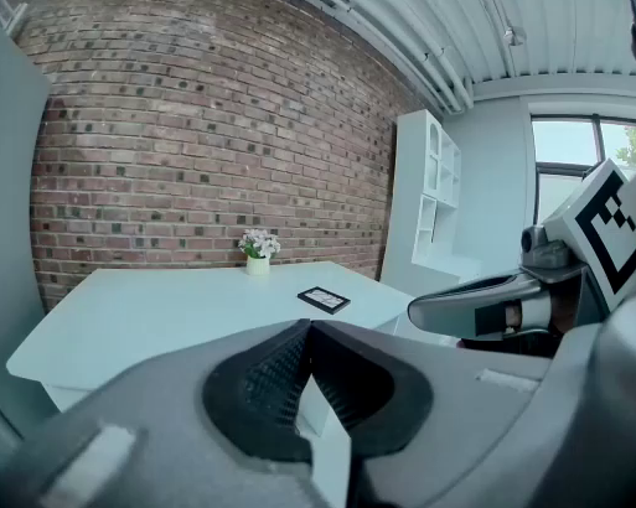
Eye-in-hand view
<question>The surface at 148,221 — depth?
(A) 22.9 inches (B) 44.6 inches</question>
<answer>(A)</answer>
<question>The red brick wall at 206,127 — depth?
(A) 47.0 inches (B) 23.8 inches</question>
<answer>(B)</answer>
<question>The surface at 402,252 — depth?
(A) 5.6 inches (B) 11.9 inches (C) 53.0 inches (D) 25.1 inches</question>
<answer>(C)</answer>
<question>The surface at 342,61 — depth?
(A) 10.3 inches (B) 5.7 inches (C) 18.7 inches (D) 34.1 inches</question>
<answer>(D)</answer>
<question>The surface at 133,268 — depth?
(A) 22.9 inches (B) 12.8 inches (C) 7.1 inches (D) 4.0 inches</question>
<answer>(A)</answer>
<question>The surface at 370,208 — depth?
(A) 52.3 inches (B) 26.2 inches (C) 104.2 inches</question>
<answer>(A)</answer>
